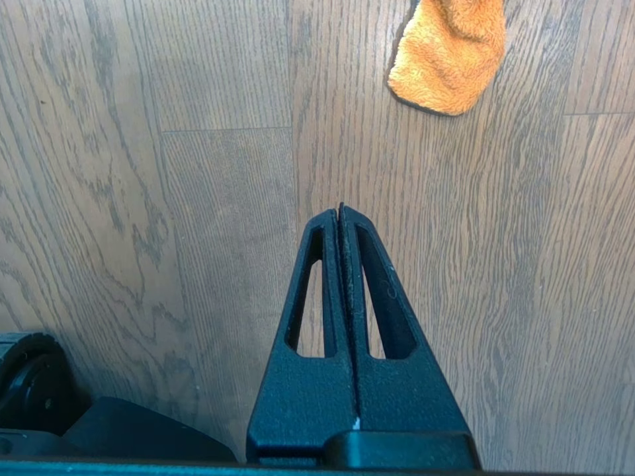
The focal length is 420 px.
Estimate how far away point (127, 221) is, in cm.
43.9
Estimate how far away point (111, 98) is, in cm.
39.5
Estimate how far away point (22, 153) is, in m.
0.416
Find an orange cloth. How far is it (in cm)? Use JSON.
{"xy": [450, 50], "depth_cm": 34.5}
